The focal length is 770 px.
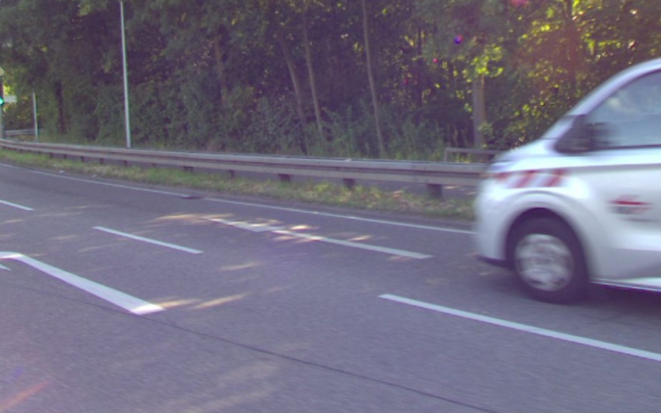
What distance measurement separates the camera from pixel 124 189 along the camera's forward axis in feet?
60.1

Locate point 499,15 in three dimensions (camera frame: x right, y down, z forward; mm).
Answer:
(3159, -3477, 14216)

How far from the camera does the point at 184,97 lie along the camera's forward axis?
965 inches

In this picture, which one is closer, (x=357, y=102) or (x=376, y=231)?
(x=376, y=231)

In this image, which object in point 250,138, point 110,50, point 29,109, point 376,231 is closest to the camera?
point 376,231

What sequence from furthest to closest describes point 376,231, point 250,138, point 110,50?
point 110,50 > point 250,138 > point 376,231

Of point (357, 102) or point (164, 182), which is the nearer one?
point (164, 182)

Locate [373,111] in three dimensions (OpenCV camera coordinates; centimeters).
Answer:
(111, -243, 2014)

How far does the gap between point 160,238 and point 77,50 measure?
87.6 ft

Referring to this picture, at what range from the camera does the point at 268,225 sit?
36.8 feet

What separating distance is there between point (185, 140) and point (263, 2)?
6.45 m

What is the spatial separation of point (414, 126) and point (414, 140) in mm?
322

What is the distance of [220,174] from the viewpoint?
16692mm

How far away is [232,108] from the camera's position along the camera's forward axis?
74.1 feet

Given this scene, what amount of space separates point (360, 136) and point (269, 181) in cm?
408

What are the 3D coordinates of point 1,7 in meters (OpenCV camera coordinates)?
(-12.98, -7.60, 29.87)

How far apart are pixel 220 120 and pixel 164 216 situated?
11693 millimetres

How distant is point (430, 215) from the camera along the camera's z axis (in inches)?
437

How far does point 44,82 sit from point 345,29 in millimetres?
24643

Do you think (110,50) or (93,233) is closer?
(93,233)

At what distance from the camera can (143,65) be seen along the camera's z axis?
3027 cm

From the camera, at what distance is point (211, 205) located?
14179mm

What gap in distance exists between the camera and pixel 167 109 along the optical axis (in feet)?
86.8
